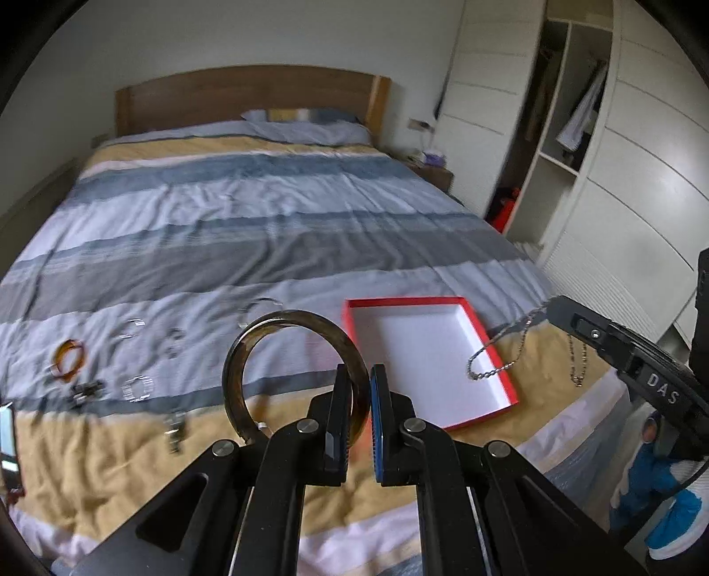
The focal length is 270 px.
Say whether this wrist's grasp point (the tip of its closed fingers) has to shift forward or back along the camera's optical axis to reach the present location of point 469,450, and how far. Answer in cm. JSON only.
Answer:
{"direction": "back", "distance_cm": 6.1}

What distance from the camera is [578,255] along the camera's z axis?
0.991m

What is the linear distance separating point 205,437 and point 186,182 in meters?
0.867

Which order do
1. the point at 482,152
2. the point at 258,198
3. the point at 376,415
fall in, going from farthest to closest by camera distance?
the point at 482,152, the point at 258,198, the point at 376,415

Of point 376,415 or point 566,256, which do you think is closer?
point 376,415

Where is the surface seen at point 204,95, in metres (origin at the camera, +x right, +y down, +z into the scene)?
(-0.935, -1.241, 1.076)

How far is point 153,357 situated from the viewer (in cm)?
28.7

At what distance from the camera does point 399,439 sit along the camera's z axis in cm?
7.5

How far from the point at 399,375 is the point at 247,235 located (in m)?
0.418

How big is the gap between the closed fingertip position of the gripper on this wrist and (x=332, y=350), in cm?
24.3

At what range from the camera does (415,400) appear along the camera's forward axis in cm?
33.3

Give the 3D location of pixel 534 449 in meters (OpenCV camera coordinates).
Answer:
(0.239, 0.203, 0.279)

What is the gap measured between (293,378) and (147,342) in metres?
0.225

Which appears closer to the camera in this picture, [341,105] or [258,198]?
[258,198]

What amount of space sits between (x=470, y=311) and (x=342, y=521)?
0.355 m

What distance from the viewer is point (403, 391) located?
1.111ft

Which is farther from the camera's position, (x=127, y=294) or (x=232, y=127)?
(x=232, y=127)

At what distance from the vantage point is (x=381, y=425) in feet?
0.259

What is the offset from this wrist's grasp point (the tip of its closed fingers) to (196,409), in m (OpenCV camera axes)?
(-0.191, 0.090, 0.128)

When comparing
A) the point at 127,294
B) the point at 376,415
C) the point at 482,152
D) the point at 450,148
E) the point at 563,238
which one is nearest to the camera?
the point at 376,415

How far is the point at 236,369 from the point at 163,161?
4.194ft

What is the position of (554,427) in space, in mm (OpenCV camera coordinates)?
(294, 191, 306)

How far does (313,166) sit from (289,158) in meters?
0.161

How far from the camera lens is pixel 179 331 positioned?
32.9 cm

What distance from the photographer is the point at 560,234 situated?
3.512 feet

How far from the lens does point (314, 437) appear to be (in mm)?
75

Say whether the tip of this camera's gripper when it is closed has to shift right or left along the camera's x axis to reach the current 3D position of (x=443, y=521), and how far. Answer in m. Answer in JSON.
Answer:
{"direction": "right", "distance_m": 0.018}
